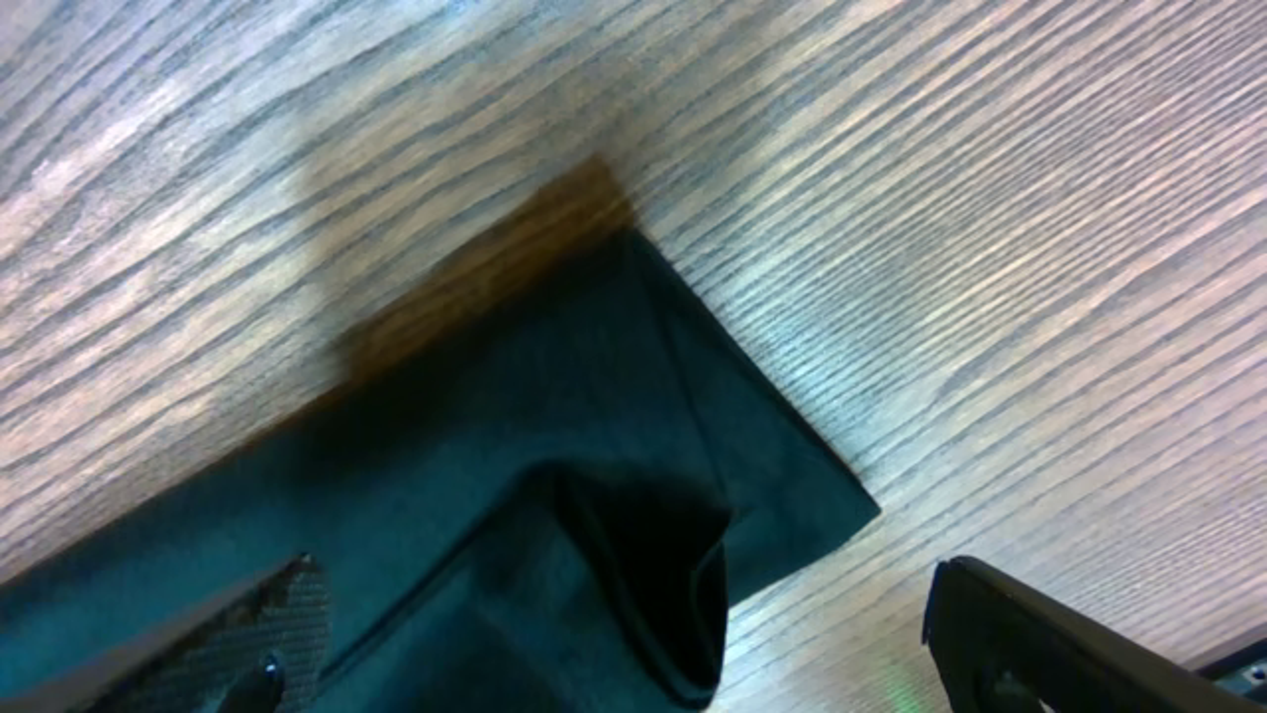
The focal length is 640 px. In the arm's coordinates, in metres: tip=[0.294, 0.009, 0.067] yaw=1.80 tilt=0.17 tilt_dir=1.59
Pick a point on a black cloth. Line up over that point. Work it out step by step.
Black cloth: pixel (569, 484)
Where the gripper would land: (582, 367)
Offset right in the picture ~ -0.004 m
Offset up in the picture ~ -0.036 m
Picture right, in the arm's axes = (cos(yaw), sin(yaw)) = (cos(1.80), sin(1.80)) = (-0.227, 0.974)
Picture up, in the arm's axes = (-sin(yaw), cos(yaw)) = (-0.974, -0.227)
Move = offset right * picture right + offset up * picture up = -0.004 * (-0.227, 0.974) + (-0.036) * (-0.974, -0.227) = (0.036, 0.004) m
New position = tip + move = (0.294, 0.009) + (0.036, 0.004) = (0.330, 0.013) m
Length of the move = sqrt(0.036**2 + 0.004**2) = 0.036 m
Lined up before the move (within 0.02 m)? 0.036 >= 0.02, so no
